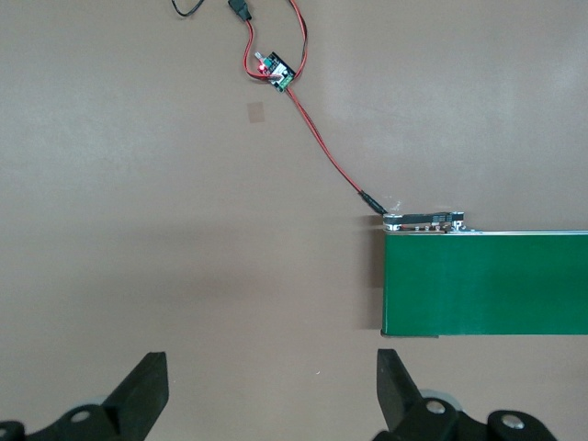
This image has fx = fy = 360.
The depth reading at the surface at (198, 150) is 55.0 centimeters.
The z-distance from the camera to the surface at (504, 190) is 54.7 centimeters.
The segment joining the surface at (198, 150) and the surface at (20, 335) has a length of 44.8 centimeters.
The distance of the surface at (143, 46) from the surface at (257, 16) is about 17.6 centimeters.
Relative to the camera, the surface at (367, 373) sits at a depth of 60.0 centimeters.
